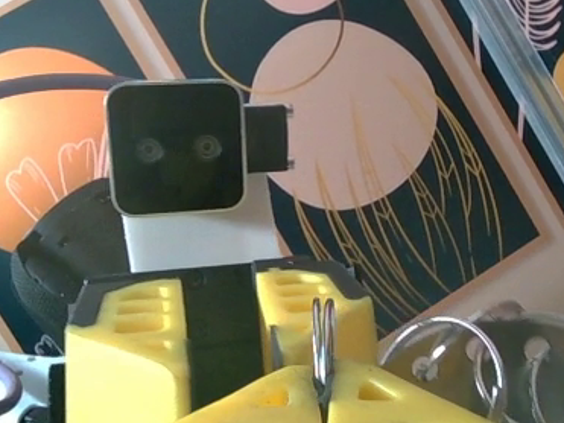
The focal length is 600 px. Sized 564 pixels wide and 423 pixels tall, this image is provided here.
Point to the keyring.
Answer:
(323, 330)

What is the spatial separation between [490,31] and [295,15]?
0.26 metres

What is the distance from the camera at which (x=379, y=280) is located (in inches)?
31.72

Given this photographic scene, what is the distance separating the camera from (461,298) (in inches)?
32.06

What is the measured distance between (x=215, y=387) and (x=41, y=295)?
11.9 centimetres

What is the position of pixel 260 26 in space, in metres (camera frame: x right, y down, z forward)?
(-0.027, -0.243, 0.778)

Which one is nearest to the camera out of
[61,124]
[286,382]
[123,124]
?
[286,382]

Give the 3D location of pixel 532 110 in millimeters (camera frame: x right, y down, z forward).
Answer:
(344, -138, 799)

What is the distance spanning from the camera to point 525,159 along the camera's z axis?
2.667ft

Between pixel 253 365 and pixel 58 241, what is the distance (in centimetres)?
11.9

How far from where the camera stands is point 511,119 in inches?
31.84

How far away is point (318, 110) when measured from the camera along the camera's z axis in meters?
0.79

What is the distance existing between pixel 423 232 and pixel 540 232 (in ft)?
0.55

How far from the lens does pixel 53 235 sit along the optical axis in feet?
0.86

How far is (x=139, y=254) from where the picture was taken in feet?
0.64

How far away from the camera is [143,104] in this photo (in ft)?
0.60

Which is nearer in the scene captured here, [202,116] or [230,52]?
[202,116]

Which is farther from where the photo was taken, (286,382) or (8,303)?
(8,303)
